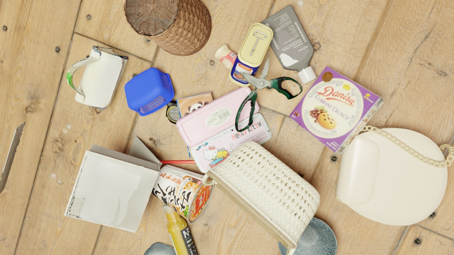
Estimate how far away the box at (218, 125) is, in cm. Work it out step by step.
Opposite edges: (184, 143), (258, 105)
True span: about 19.9 cm
Apparent span = sqrt((258 - 184)^2 + (143 - 105)^2) = 83 px
Focal length: about 330 px
Distance from the camera = focal length * true span / apparent span = 330 * 19.9 / 83 = 79.1 cm
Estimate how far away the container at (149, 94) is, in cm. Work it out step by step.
Opposite edges: (127, 103), (171, 81)
True span: about 12.4 cm
Apparent span = sqrt((171 - 127)^2 + (103 - 81)^2) = 49 px
Distance from the camera = focal length * true span / apparent span = 330 * 12.4 / 49 = 83.5 cm
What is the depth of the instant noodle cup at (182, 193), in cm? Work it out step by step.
Opposite edges: (159, 169), (206, 205)
True span: about 14.9 cm
Apparent span = sqrt((206 - 159)^2 + (205 - 169)^2) = 59 px
Distance from the camera = focal length * true span / apparent span = 330 * 14.9 / 59 = 83.3 cm
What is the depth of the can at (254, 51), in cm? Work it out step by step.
Opposite edges: (265, 25), (236, 84)
True span: about 14.8 cm
Apparent span = sqrt((265 - 236)^2 + (84 - 25)^2) = 66 px
Distance from the camera = focal length * true span / apparent span = 330 * 14.8 / 66 = 74.0 cm
